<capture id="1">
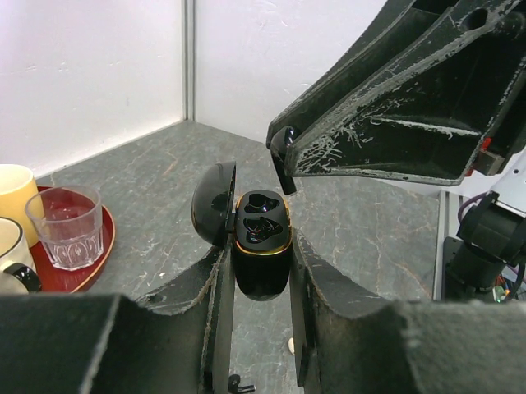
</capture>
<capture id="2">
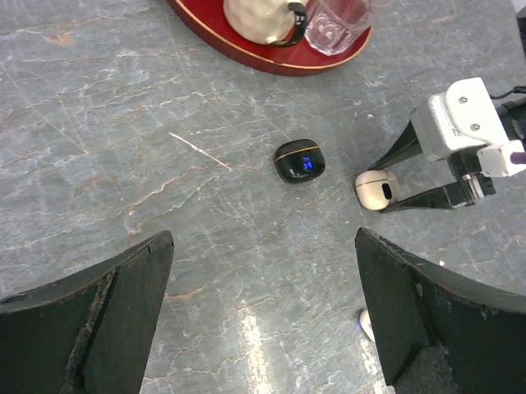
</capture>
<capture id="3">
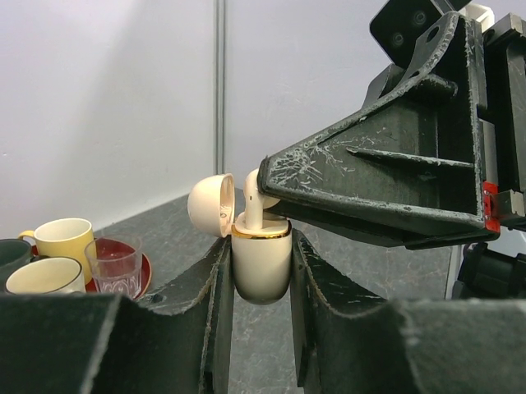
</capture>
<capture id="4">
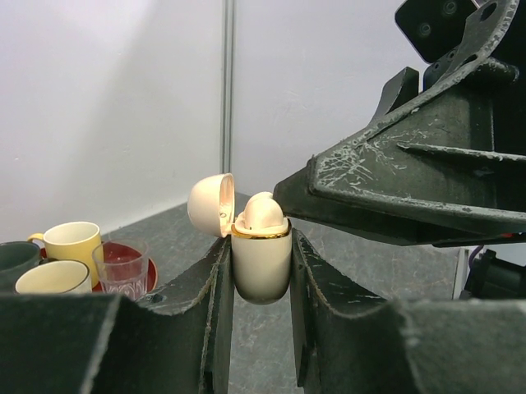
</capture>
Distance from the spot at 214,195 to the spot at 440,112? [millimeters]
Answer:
93 mm
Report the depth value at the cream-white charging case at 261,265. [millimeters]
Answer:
109 mm
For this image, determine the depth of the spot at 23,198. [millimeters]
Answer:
610 mm
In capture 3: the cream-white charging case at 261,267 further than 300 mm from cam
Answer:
No
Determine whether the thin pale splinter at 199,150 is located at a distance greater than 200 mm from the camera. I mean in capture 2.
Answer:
Yes
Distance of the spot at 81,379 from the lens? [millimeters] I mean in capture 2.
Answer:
78 mm
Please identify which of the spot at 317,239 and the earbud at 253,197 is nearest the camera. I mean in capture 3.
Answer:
The earbud at 253,197
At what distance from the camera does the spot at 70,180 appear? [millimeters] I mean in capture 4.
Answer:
677 mm
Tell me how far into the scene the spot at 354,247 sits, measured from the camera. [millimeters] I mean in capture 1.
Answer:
547 mm
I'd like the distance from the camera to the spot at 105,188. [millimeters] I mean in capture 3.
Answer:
762 mm
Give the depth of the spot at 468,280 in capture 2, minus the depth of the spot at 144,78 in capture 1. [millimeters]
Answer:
-697 mm
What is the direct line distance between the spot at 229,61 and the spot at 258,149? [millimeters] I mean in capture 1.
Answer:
249 mm
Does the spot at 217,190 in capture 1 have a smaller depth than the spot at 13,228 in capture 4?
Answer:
Yes
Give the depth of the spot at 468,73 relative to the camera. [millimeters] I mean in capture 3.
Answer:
132 mm
